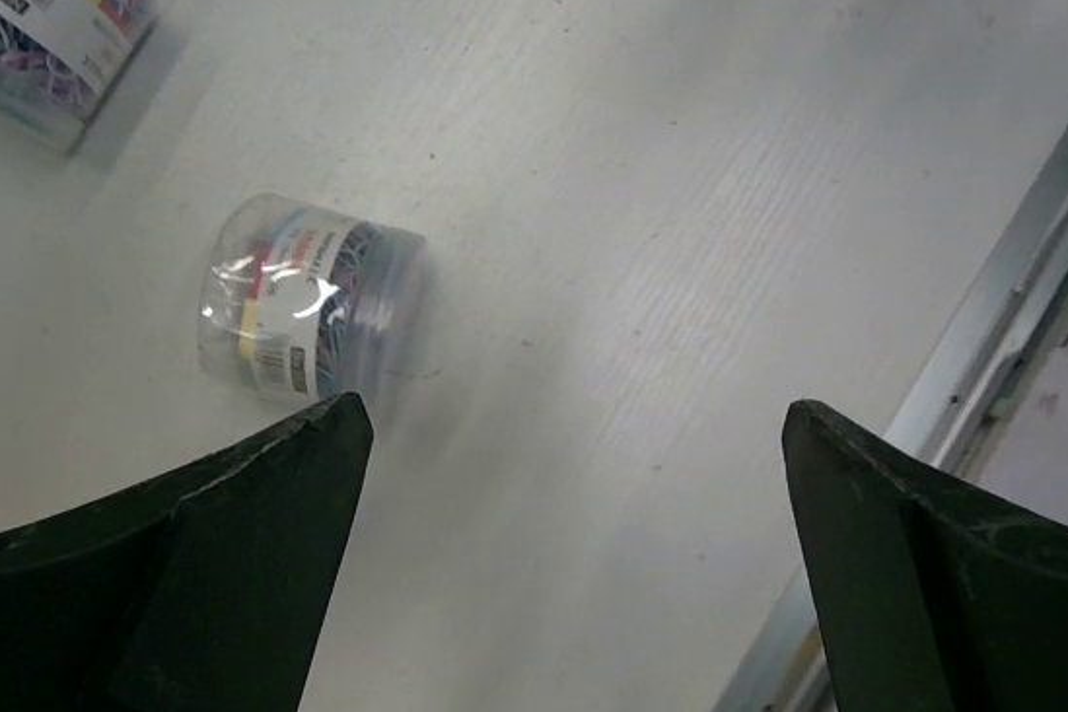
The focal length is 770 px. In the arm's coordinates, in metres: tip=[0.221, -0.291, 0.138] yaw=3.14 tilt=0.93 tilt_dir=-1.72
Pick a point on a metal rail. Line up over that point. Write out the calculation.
Metal rail: pixel (1043, 302)
Spot straight below the gripper: (519, 386)
Gap right in the image ≈ 0.213 m
Gap up in the image ≈ 0.033 m
Image right, in the arm's axes = (cos(yaw), sin(yaw)) = (cos(3.14), sin(3.14)) = (-1.000, 0.002)
Image up, in the arm's axes = (-sin(yaw), cos(yaw)) = (-0.002, -1.000)
Move = gap right × image right + gap up × image up = 0.213 × (-1.000, 0.002) + 0.033 × (-0.002, -1.000) = (-0.213, -0.033) m
Target = tip + move = (0.221, -0.291) + (-0.213, -0.033) = (0.008, -0.324) m
Length of the move = √((-0.213)² + (-0.033)²) = 0.216 m
Lined up to begin with (within 0.02 m)? 0.216 ≥ 0.02, so no
